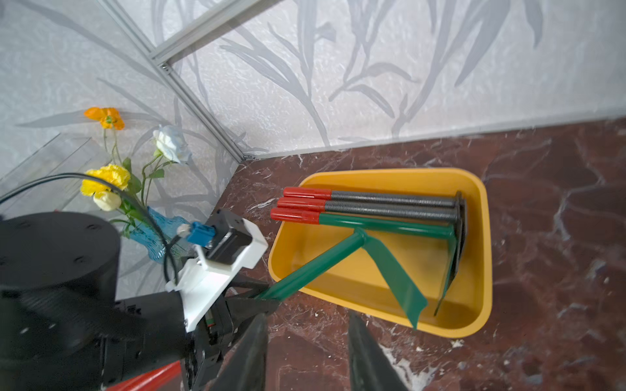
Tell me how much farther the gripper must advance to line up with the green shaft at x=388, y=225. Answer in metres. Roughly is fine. Around 0.27 metres forward.
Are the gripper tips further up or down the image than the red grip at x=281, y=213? In the image, the gripper tips appear further down.
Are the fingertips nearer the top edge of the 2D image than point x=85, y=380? Yes.
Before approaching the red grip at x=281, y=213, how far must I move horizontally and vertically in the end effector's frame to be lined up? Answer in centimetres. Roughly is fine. To line the gripper up with the red grip at x=281, y=213 in its own frame, it should move 6 centimetres to the left and 15 centimetres down.
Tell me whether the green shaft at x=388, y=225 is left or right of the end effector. Should be right.
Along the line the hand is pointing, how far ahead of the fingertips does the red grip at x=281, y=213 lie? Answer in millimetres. Close to 341 millimetres.
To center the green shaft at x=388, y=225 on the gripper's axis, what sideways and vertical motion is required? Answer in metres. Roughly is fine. It's 0.15 metres to the right and 0.13 metres down in the gripper's frame.
